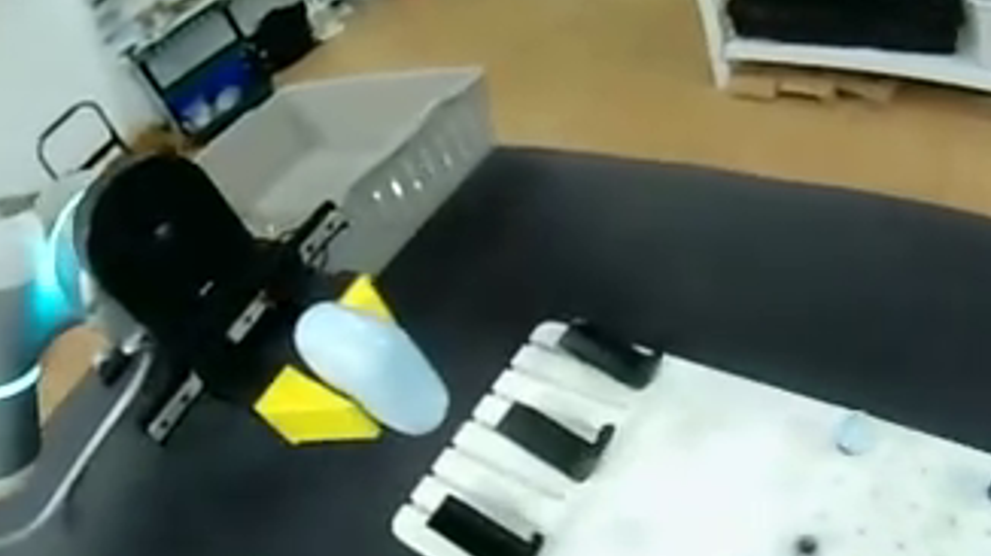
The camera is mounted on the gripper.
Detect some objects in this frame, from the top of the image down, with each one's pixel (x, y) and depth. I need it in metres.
- black bag: [284, 34], 3.757 m
- white storage box: [387, 150], 0.474 m

